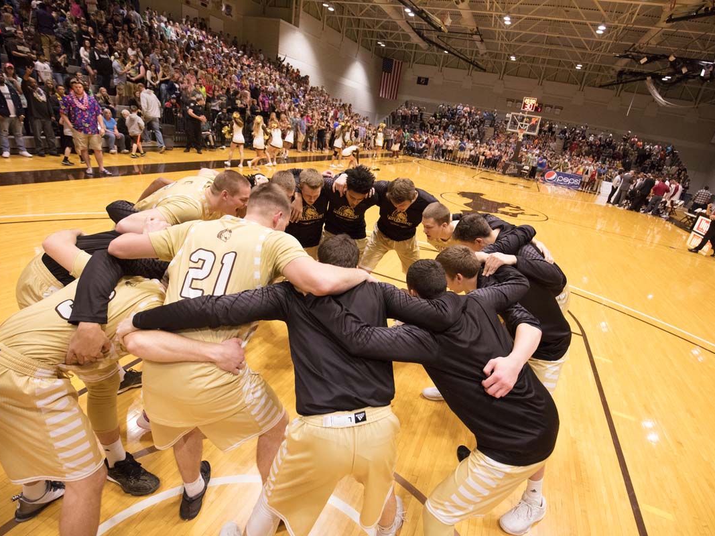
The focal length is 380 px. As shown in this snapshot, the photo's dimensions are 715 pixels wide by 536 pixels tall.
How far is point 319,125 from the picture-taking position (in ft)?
70.0

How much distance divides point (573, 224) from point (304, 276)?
536 inches

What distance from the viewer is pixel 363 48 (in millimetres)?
35098

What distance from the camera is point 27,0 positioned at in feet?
39.2

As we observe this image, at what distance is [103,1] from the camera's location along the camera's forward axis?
14.0 meters

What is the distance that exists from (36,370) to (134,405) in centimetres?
154

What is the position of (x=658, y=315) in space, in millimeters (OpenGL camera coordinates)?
(5282, -841, -6483)

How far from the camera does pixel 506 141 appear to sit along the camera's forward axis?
3100 centimetres

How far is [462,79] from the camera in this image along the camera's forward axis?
3547 cm

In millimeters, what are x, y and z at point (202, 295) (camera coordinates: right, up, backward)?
(-815, -147, -2036)

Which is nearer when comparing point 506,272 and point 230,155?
point 506,272

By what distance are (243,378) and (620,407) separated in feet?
13.2

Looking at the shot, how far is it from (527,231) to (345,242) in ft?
5.88

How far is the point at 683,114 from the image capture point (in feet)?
94.7

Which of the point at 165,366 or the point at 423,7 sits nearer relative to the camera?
the point at 165,366

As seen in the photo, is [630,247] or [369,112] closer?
[630,247]

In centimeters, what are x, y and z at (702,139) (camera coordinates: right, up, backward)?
(2703, 1004, -2881)

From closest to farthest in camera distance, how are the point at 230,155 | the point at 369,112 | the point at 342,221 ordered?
1. the point at 342,221
2. the point at 230,155
3. the point at 369,112

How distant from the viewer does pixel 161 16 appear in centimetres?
1654

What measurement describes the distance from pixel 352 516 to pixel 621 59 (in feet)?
111

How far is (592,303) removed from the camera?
21.7ft

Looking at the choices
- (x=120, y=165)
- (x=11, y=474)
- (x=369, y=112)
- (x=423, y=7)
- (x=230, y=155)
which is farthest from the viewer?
(x=369, y=112)

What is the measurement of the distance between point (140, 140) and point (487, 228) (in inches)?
515
